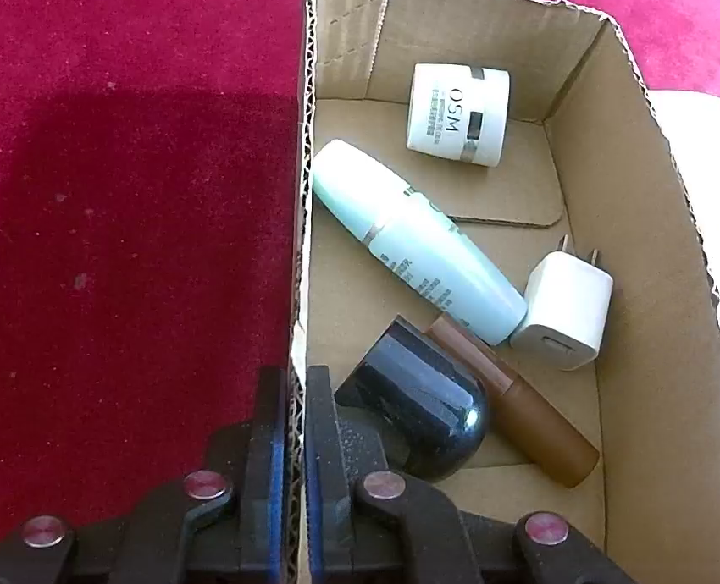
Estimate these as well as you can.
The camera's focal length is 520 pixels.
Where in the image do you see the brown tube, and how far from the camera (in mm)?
(518, 404), 175 mm
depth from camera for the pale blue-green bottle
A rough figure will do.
180 mm
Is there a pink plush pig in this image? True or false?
false
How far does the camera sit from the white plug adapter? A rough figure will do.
177 mm
